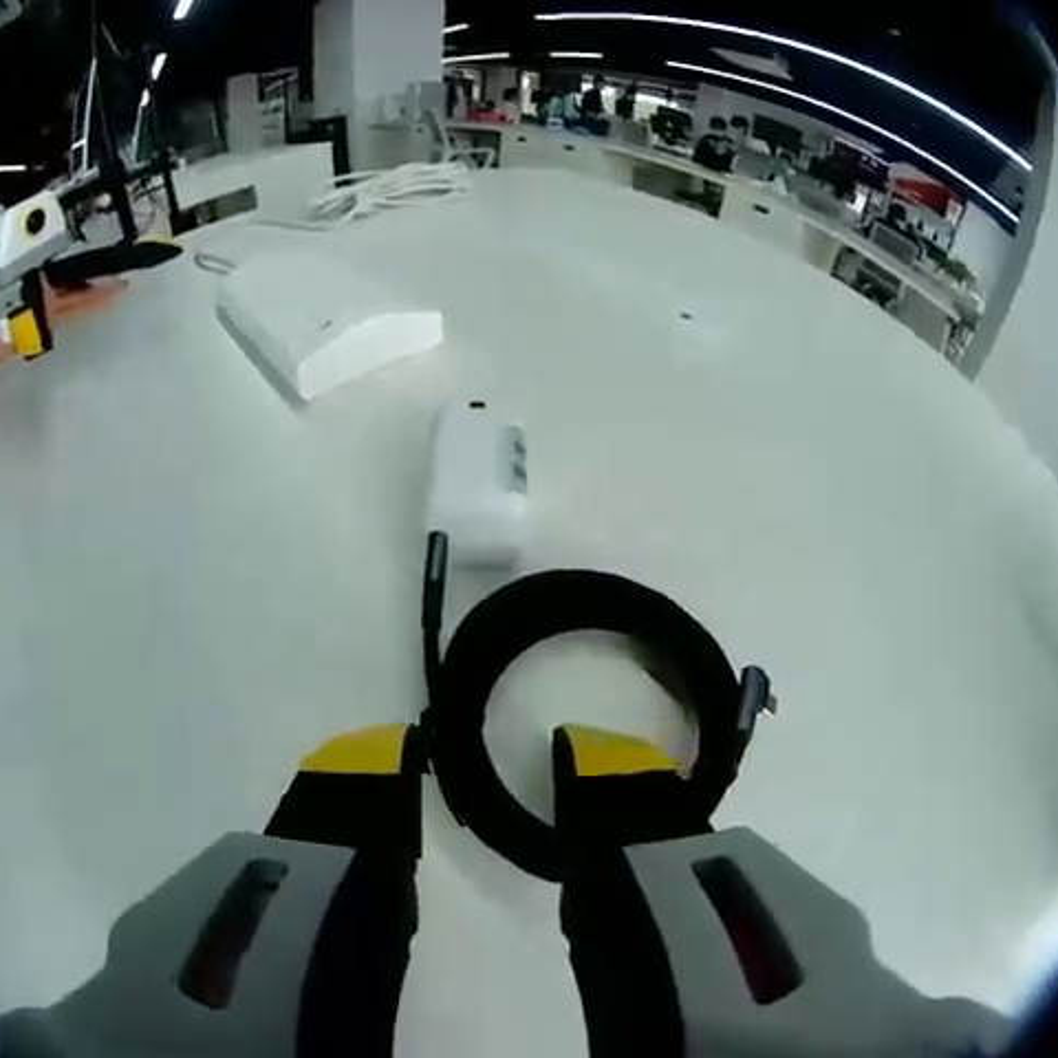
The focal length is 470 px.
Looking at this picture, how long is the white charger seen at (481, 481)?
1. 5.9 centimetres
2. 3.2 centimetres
1
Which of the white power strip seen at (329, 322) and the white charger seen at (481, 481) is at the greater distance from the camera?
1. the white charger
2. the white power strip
2
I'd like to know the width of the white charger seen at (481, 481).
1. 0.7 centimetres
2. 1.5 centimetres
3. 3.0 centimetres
3
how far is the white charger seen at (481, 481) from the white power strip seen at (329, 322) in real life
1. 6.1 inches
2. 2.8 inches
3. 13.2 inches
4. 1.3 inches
1
